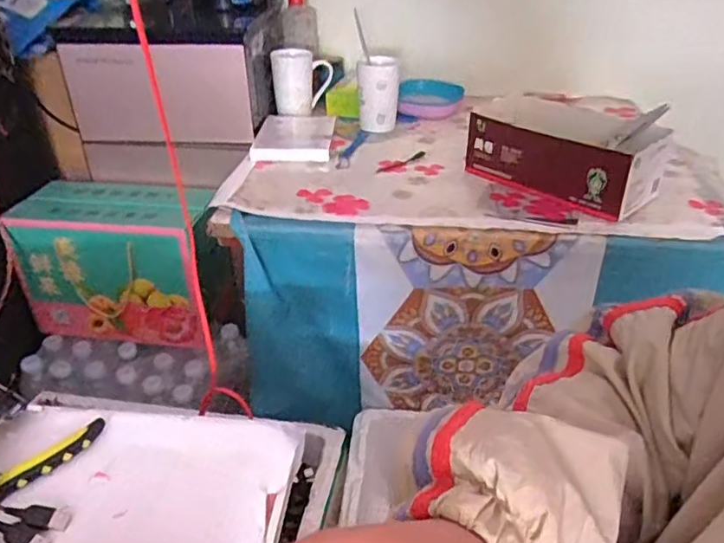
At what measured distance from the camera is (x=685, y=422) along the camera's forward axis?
0.302 metres

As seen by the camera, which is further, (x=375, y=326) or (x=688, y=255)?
(x=375, y=326)

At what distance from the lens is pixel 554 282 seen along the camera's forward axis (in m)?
0.787

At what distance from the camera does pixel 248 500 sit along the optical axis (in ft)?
1.496

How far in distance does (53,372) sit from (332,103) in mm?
689

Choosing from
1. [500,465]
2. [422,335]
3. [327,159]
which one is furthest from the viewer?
[327,159]

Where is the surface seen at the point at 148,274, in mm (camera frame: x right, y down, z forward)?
(-350, 4, 993)

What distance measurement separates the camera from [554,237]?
0.771 metres

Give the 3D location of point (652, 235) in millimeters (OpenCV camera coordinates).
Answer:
(369, -46, 767)

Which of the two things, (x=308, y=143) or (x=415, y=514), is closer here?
(x=415, y=514)

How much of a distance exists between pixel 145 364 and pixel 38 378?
7.45 inches

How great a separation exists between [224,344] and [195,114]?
0.417 metres

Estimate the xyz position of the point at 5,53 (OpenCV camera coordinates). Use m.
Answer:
(-0.554, -0.339, 0.948)

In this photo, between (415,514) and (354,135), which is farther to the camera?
(354,135)

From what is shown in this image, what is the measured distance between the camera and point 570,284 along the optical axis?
30.83 inches

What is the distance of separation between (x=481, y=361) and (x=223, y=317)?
50.1 cm

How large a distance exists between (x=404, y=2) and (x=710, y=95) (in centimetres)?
68.2

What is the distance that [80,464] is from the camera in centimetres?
49.0

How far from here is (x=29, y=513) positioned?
44.3 centimetres

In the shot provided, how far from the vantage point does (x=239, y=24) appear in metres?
1.029

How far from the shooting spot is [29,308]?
3.501 ft

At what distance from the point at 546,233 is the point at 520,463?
562 mm

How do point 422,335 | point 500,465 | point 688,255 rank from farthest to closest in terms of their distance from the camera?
point 422,335 → point 688,255 → point 500,465
